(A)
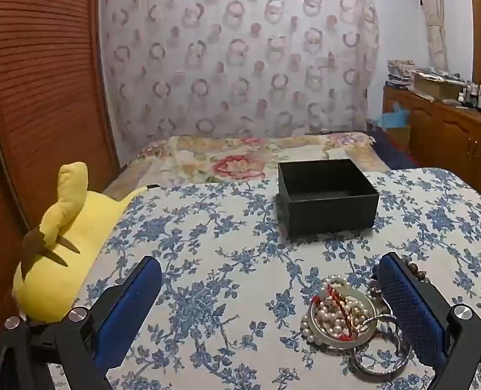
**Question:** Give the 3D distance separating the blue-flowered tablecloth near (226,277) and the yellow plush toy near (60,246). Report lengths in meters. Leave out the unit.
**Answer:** 0.4

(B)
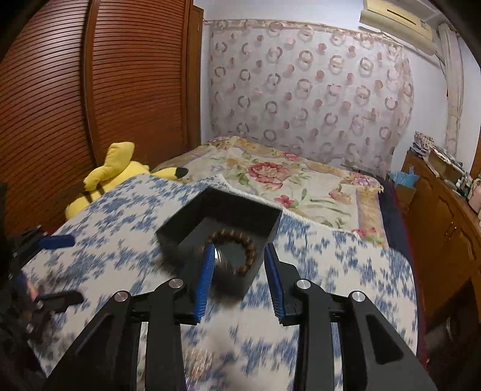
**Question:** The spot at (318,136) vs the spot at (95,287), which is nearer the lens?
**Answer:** spot at (95,287)

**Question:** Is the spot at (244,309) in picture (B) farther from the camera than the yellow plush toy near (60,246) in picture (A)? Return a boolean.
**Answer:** False

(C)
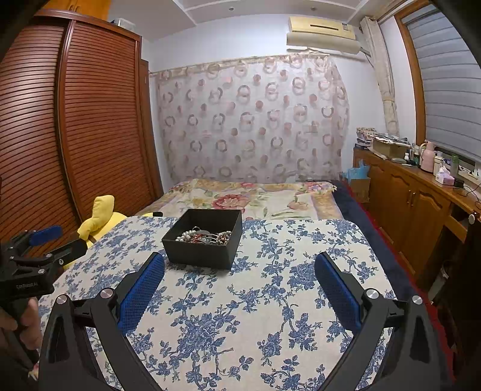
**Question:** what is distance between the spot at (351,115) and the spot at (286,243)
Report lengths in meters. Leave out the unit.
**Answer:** 2.2

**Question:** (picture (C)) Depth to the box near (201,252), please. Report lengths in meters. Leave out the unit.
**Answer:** 0.3

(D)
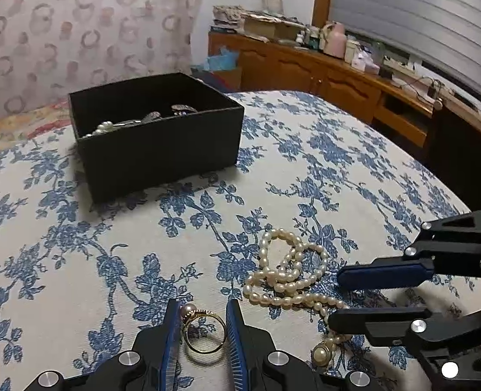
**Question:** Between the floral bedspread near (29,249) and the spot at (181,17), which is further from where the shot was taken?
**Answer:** spot at (181,17)

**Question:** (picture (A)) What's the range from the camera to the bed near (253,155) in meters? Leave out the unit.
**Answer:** 1.4

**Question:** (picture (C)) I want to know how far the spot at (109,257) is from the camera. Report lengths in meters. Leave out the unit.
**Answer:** 0.3

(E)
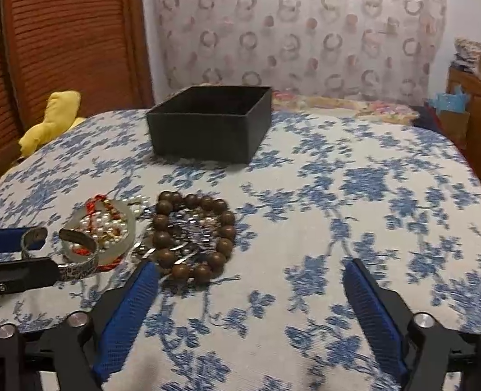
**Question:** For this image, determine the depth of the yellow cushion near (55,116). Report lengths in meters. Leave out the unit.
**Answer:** 0.6

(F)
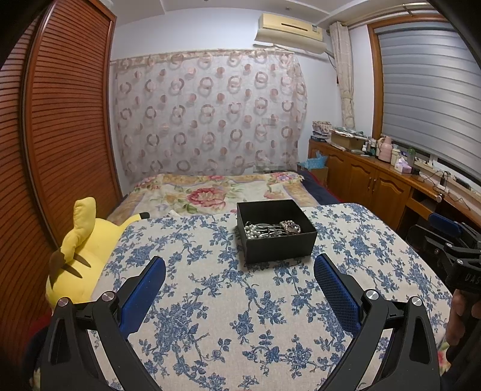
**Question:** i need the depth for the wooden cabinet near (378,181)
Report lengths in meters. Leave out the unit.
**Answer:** 1.2

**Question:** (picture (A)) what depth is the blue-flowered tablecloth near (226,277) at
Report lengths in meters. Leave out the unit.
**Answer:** 0.3

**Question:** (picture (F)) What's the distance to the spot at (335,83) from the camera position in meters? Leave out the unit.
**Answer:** 1.9

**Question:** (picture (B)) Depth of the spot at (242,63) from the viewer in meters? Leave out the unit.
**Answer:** 1.6

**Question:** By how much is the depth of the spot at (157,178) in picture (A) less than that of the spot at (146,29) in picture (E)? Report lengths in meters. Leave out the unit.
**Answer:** 0.8

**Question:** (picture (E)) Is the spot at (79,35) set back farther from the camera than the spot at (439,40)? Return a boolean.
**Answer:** False

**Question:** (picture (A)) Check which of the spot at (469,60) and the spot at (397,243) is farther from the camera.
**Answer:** spot at (469,60)

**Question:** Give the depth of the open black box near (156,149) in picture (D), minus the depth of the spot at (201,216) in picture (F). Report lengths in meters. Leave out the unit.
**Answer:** -0.3

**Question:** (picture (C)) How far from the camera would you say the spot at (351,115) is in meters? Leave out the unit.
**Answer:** 1.7

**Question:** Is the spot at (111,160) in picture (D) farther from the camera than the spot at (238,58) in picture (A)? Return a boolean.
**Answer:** False

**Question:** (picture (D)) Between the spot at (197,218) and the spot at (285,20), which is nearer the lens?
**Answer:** spot at (197,218)

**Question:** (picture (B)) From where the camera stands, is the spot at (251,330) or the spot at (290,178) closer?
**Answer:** spot at (251,330)

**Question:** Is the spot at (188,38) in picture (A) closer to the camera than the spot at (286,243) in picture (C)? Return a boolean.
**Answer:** False

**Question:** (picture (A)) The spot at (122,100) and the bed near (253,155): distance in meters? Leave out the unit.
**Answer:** 1.4

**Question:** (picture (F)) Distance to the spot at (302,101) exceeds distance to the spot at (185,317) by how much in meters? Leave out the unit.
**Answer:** 1.7

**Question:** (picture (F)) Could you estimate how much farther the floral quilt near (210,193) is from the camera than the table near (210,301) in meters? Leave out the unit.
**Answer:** 1.0

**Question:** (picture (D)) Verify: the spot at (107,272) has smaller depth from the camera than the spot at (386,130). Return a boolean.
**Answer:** True

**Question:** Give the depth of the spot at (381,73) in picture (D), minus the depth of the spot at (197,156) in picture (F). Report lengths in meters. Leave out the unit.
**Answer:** -0.7

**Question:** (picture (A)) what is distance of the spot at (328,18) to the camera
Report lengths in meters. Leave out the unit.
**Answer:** 1.8

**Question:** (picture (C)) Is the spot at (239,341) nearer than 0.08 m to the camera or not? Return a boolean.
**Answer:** False

